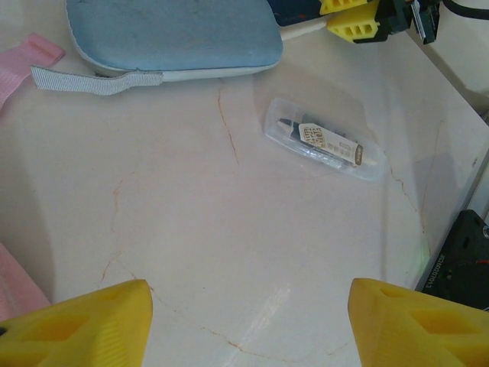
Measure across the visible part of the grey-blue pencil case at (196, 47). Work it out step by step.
Real span ≈ 16.8 cm
Edges: (76, 47), (282, 47)
Span in pixels = 282 − 76 = 206 px
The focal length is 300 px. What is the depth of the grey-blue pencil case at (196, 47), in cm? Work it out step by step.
Depth = focal length × real span / span in pixels = 300 × 16.8 / 206 = 24.5 cm
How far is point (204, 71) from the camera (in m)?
0.248
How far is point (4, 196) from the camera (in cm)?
19.8
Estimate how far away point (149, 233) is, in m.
0.224
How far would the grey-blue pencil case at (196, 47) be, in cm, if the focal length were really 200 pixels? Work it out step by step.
Depth = focal length × real span / span in pixels = 200 × 16.8 / 206 = 16.3 cm
